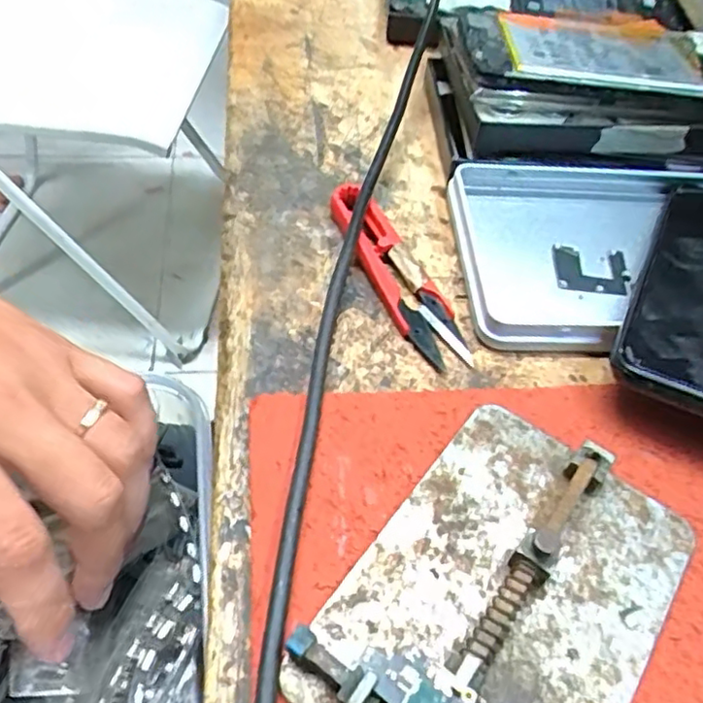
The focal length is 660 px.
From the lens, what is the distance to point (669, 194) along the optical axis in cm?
31.8

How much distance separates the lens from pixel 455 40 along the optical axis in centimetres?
33.5

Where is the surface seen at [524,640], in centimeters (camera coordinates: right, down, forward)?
(4.9, 8.1, 18.5)

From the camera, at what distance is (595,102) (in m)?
0.295

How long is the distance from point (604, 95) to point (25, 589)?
0.297 metres

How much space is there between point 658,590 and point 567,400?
0.231 feet

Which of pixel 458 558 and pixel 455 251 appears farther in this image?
pixel 455 251

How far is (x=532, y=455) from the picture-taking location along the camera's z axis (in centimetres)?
22.3

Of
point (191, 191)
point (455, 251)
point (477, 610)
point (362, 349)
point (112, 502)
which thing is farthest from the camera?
point (191, 191)

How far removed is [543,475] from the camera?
0.218 metres

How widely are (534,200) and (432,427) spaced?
0.478ft

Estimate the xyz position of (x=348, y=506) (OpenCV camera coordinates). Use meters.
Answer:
(-0.001, 0.049, 0.210)

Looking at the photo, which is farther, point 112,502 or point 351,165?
point 351,165

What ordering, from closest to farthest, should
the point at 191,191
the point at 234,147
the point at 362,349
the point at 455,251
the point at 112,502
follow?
1. the point at 112,502
2. the point at 362,349
3. the point at 455,251
4. the point at 234,147
5. the point at 191,191

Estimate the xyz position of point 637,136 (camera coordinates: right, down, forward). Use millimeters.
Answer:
(130, -97, 299)

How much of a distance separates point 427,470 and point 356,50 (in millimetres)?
287

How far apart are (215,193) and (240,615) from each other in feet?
4.138

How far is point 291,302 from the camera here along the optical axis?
0.269 metres

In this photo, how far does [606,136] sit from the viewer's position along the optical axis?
300mm

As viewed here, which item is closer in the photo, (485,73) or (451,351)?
(451,351)

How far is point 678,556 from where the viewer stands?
20.3cm

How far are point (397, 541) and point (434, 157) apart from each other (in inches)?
8.13

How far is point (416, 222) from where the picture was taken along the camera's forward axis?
1.007ft
